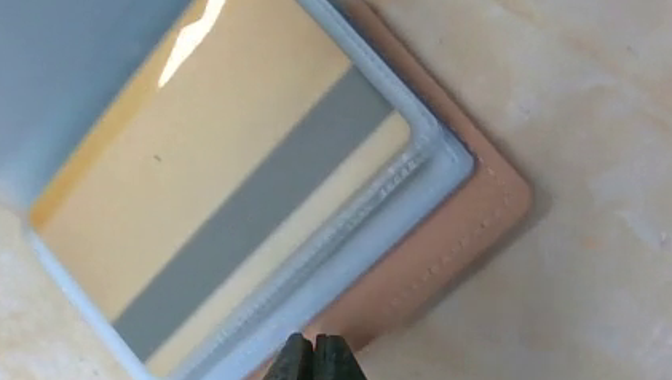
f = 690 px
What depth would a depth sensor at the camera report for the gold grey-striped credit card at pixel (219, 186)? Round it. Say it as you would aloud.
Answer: Sixteen centimetres.
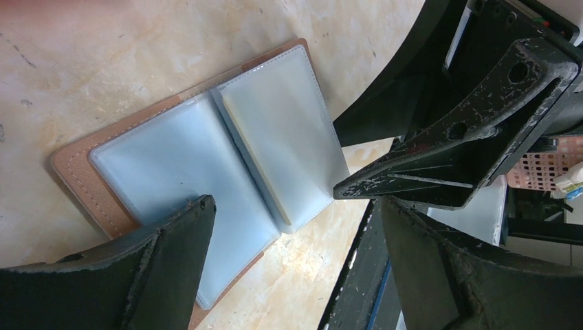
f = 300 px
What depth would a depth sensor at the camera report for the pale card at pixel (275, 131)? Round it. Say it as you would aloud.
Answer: Seventeen centimetres.
